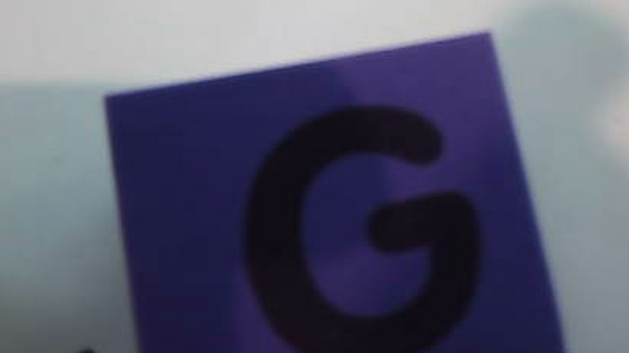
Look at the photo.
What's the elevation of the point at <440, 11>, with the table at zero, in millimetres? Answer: 0 mm
